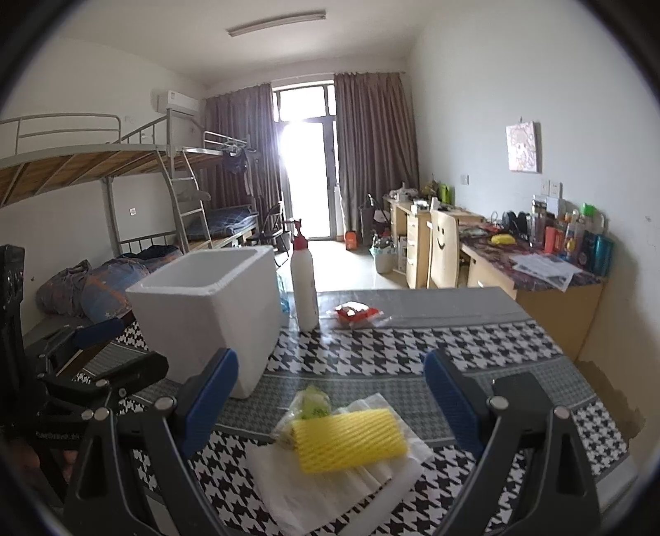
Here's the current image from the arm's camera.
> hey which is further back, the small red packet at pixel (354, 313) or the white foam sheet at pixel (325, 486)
The small red packet
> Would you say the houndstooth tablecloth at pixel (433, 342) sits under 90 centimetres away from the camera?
Yes
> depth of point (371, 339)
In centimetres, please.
Approximately 41.0 centimetres
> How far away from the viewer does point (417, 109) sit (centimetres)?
Approximately 280.6 centimetres
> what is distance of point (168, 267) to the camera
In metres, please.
Approximately 0.338 metres
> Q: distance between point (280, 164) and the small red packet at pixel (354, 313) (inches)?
Approximately 143.6 inches
